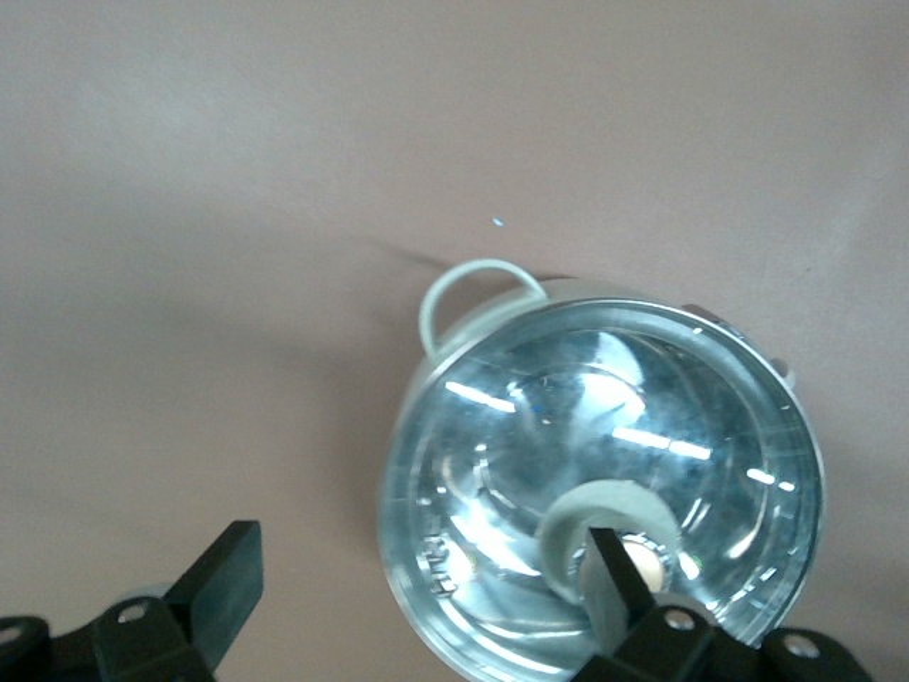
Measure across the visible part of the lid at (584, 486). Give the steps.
True span ≈ 23.5 cm
Opposite edges: (381, 525), (815, 442)
Span in pixels = √((815 - 381)² + (525 - 442)²) = 442 px
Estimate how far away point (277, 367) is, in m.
0.427
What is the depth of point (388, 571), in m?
0.304
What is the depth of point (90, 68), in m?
0.398
